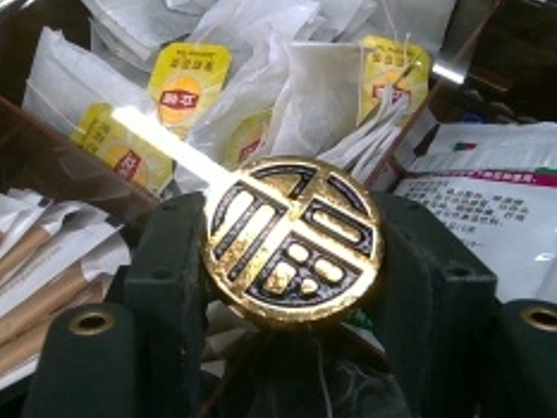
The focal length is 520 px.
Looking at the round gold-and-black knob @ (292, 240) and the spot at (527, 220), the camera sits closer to the round gold-and-black knob @ (292, 240).
